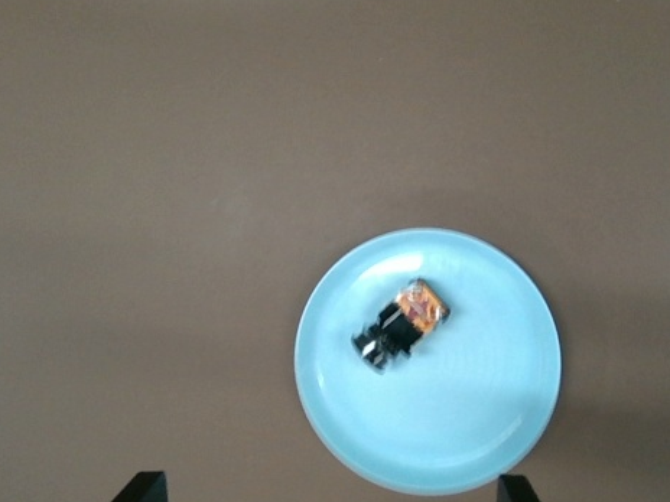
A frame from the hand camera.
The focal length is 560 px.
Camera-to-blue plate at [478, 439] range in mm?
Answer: approximately 382 mm
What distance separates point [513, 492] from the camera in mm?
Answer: approximately 130 mm
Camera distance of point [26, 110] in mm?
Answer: approximately 487 mm
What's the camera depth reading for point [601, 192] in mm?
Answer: approximately 371 mm
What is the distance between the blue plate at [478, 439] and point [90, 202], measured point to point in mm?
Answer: approximately 357 mm
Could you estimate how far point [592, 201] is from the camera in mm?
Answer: approximately 373 mm
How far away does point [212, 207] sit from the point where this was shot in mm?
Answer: approximately 443 mm
